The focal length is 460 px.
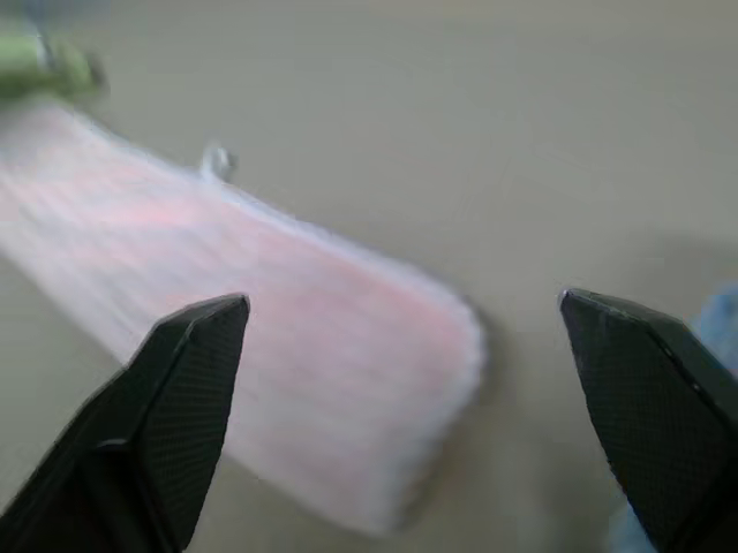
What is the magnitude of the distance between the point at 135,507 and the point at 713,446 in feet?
0.251

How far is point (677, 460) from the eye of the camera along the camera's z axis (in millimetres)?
65

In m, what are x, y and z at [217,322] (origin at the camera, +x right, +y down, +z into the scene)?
(-0.027, 0.008, 0.085)

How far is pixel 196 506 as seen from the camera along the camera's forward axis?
0.236ft

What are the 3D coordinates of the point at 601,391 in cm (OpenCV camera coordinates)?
(4.5, 2.1, 8.5)

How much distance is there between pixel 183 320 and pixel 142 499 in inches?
1.11

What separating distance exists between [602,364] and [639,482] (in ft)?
0.067

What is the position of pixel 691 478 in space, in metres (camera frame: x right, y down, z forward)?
(0.045, 0.028, 0.062)

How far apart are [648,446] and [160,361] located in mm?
76

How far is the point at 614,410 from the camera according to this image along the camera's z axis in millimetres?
81

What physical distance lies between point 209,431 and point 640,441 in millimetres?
71

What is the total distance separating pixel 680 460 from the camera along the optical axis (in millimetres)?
64

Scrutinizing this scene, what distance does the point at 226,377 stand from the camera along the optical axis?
0.088 m

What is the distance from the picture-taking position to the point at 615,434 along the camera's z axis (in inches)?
3.15

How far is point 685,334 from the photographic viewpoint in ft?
0.233

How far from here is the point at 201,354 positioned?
0.248 ft

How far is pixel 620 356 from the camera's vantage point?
0.259 feet
